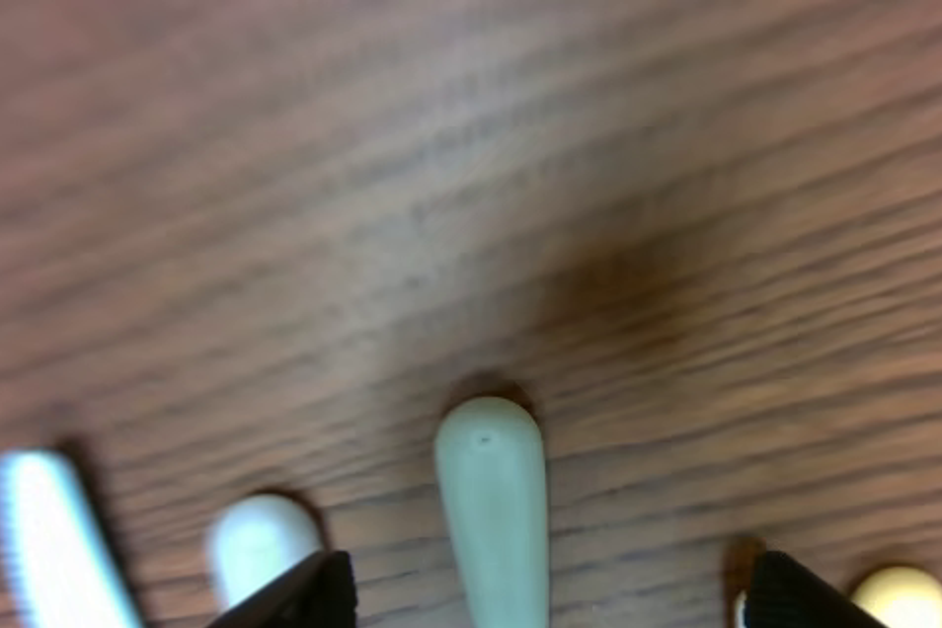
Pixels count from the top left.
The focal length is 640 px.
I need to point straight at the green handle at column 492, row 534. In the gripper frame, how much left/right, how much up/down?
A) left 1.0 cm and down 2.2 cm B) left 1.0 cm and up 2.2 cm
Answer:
A
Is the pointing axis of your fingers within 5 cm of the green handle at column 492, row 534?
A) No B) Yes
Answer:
B
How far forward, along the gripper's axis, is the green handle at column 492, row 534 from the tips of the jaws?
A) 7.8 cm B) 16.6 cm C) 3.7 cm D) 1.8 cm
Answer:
C
